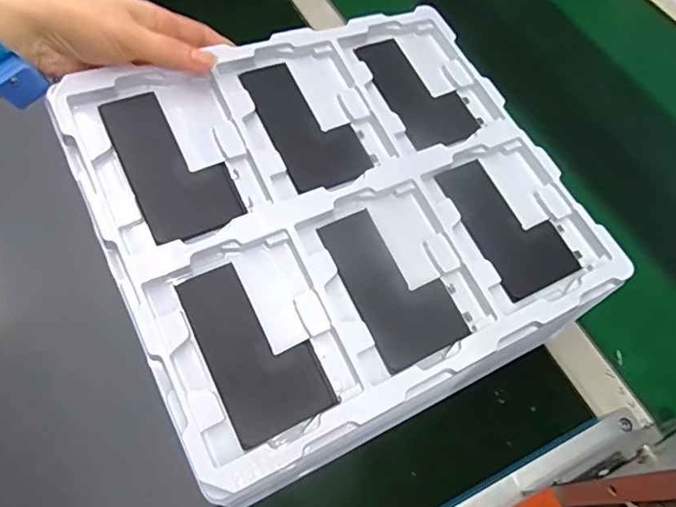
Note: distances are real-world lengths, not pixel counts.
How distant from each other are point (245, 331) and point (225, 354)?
0.059 feet

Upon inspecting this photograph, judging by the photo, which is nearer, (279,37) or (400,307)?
(400,307)

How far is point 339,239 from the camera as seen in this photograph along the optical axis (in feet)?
1.123

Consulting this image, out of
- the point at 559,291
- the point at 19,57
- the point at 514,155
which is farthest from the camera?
the point at 514,155

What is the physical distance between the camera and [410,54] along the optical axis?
1.388 feet

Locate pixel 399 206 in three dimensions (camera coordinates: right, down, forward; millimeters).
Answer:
(44, -34, 361)

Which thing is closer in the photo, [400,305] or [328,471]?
[400,305]

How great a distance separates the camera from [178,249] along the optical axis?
1.023 feet

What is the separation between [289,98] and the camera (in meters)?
0.374

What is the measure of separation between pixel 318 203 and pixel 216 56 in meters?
0.124

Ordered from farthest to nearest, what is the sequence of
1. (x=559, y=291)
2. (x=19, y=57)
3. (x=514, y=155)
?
1. (x=514, y=155)
2. (x=559, y=291)
3. (x=19, y=57)

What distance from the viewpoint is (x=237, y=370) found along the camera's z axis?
30.4cm

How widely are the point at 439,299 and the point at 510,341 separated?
0.176ft

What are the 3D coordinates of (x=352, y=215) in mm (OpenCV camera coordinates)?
(10, -26, 350)

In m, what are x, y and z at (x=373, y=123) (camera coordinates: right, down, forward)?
(0.027, -0.099, 0.383)

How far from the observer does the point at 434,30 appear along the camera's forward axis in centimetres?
43.7

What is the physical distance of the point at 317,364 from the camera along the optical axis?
0.313m

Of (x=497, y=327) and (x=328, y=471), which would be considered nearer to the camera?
(x=497, y=327)

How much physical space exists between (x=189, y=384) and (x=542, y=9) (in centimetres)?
57.5

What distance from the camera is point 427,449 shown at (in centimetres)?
39.9

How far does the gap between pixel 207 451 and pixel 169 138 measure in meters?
0.201

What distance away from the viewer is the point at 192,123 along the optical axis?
1.134 feet

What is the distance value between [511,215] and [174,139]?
0.245m
